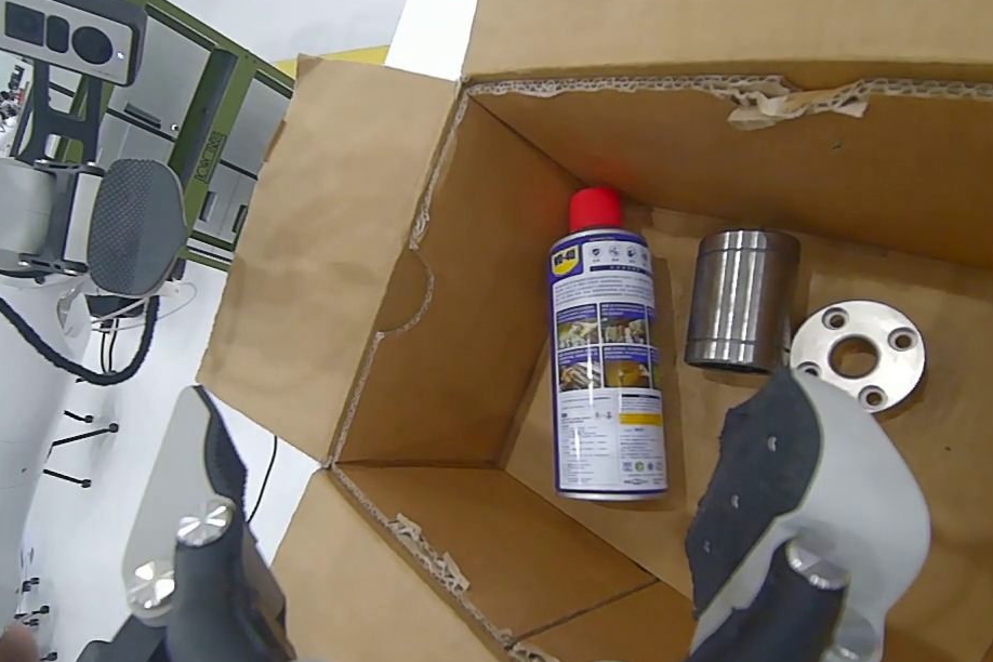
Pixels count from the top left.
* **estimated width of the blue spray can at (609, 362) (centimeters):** 5.9
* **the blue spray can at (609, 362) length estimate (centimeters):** 18.9
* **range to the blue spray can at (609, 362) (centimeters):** 28.9
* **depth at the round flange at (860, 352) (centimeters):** 25.7
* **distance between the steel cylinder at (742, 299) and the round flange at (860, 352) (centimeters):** 6.8
